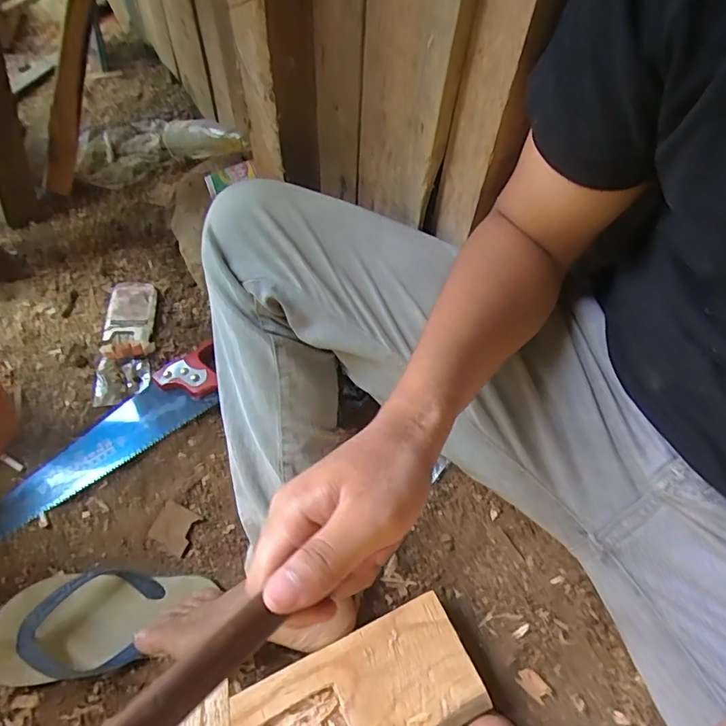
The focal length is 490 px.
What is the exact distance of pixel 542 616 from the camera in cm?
54.1

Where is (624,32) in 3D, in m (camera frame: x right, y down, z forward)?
(0.118, -0.150, 0.223)

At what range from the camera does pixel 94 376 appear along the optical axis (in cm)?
68.4

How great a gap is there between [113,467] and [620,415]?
57.9 cm

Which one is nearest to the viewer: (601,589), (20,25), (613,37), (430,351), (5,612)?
(613,37)

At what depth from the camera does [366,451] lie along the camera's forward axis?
0.242m

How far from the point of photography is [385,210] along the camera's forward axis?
529 mm

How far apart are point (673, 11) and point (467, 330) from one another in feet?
0.570

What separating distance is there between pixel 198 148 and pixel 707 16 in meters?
0.781

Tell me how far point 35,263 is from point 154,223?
189mm

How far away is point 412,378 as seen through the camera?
0.925 ft

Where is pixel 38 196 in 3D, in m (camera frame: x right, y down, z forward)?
(-0.540, -0.276, 0.818)

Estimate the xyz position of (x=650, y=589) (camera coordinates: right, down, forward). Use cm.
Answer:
(18.8, 14.8, 32.1)

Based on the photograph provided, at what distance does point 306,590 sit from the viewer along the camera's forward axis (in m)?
0.200

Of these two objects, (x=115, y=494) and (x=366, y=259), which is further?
(x=115, y=494)

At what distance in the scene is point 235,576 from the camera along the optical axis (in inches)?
22.90

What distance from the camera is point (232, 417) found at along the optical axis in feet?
1.595

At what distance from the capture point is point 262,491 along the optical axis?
47.6cm

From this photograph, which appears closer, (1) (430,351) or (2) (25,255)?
(1) (430,351)

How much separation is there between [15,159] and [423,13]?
0.689 meters

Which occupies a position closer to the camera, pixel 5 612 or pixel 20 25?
pixel 5 612

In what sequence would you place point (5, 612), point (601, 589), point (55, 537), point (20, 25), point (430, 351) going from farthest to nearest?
point (20, 25) > point (55, 537) > point (5, 612) > point (601, 589) > point (430, 351)

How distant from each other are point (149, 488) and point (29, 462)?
160 millimetres
